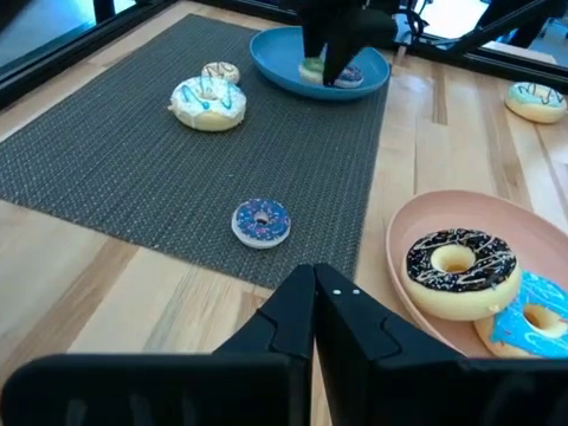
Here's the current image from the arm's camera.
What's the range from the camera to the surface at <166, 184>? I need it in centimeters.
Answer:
It's 36.0 centimetres away.
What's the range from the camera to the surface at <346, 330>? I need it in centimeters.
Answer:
It's 7.0 centimetres away.
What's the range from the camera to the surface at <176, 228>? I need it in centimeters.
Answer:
It's 32.3 centimetres away.
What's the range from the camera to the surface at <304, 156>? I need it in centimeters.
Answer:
It's 42.2 centimetres away.
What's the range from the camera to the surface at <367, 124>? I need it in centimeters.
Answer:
It's 49.4 centimetres away.
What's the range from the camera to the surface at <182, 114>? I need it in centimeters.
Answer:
It's 41.7 centimetres away.
